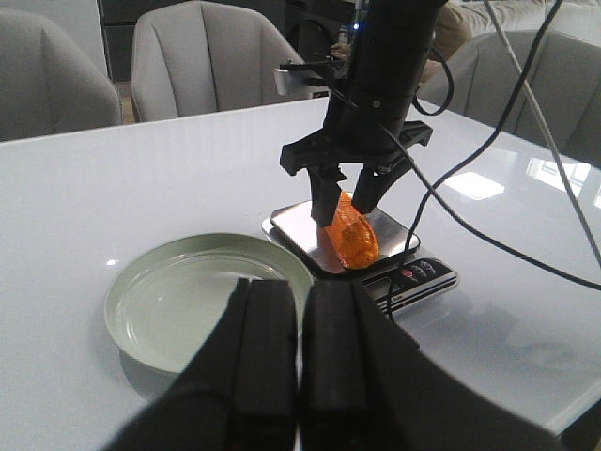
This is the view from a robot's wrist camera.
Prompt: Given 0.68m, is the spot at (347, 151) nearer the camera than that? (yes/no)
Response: yes

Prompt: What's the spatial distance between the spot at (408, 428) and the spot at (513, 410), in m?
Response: 0.387m

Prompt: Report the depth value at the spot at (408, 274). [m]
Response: 0.493m

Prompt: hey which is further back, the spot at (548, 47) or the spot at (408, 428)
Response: the spot at (548, 47)

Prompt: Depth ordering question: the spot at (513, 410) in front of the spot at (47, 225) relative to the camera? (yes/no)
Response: yes

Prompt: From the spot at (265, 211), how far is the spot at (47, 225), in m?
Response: 0.272m

